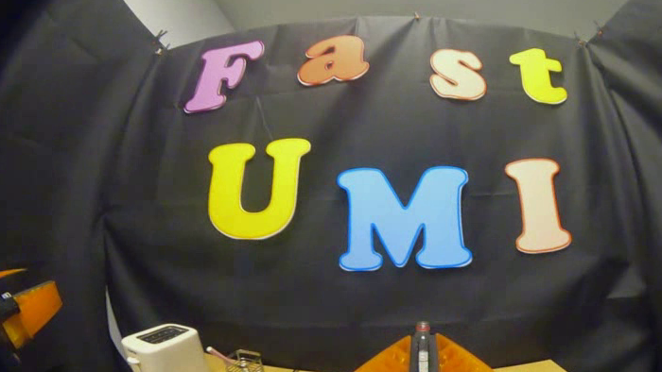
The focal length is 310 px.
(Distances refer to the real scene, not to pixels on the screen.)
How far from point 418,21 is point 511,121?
1.958ft

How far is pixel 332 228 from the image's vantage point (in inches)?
31.99

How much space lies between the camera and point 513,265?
26.26 inches

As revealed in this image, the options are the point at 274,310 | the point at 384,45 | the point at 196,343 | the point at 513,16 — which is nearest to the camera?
the point at 196,343

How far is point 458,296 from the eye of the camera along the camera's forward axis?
2.255ft

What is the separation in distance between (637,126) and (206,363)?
1.482m

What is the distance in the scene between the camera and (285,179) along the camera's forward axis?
867mm

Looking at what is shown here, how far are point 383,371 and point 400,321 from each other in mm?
707

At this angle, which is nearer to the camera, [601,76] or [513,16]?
[601,76]

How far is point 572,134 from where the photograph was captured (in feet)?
2.347

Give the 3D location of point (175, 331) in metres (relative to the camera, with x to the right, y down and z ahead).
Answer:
(-0.446, 0.399, 0.637)

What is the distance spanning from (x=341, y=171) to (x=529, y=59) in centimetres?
81.4

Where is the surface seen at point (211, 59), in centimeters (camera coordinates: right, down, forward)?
(-54.5, -60.2, 111.1)

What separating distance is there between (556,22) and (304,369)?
9.496 ft

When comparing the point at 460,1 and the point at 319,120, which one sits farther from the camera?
the point at 460,1

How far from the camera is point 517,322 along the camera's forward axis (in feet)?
2.026

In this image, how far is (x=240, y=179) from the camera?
35.47 inches

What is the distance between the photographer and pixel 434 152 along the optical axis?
0.807 metres

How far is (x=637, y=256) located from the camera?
46.9 centimetres

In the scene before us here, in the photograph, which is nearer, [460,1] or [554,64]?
[554,64]

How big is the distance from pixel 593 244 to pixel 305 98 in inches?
39.94

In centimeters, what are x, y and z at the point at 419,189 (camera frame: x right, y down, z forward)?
(23.5, 0.9, 78.8)

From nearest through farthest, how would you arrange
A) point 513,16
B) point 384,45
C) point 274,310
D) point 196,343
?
point 196,343 → point 274,310 → point 384,45 → point 513,16
